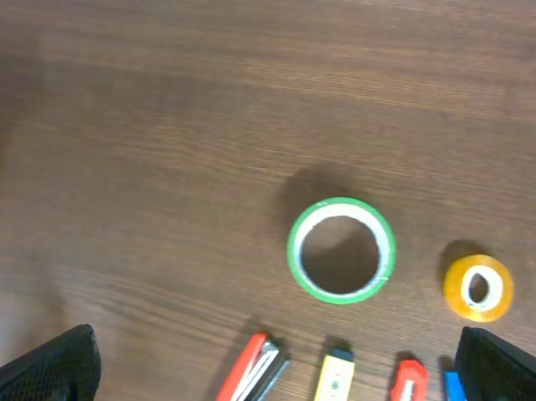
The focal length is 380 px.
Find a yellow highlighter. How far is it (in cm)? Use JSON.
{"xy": [337, 372], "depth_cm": 33.0}
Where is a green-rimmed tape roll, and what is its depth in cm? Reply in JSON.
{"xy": [339, 206], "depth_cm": 32.4}
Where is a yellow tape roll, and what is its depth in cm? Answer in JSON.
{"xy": [486, 311], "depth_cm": 32.0}
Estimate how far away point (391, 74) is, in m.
0.393
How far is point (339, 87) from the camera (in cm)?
39.8
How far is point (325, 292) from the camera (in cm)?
31.1
